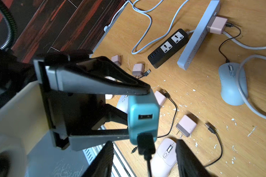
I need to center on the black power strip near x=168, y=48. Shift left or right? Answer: right
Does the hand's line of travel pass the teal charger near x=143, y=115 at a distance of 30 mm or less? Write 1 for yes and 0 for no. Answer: 1
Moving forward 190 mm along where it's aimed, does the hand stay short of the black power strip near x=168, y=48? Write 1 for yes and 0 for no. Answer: 1
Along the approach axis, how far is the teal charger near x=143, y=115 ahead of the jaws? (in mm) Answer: 16
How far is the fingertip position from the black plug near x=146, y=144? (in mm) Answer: 3
